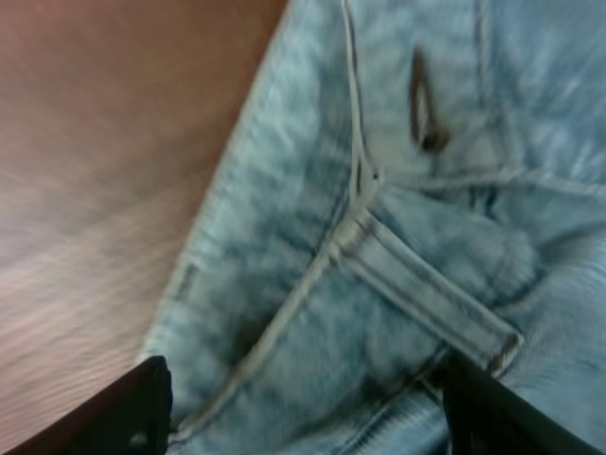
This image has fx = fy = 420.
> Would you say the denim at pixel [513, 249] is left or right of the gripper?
right
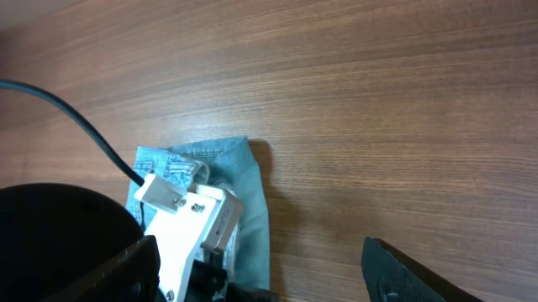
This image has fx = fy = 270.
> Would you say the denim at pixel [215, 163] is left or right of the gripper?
left
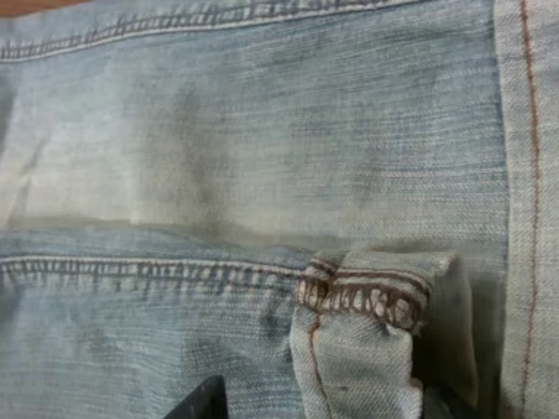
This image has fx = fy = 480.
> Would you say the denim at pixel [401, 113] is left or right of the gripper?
right
